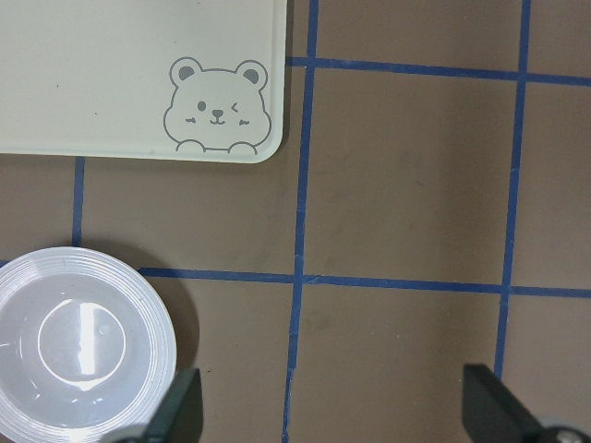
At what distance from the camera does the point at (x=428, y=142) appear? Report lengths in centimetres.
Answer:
About 47.7 centimetres.
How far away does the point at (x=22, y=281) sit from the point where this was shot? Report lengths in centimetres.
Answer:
About 43.9 centimetres.
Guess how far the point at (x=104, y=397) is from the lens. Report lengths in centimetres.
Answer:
About 46.9 centimetres.
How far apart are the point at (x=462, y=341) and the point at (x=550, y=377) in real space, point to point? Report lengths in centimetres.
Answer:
About 11.6 centimetres.
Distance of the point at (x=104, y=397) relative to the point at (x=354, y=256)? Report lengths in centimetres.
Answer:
About 31.7 centimetres.
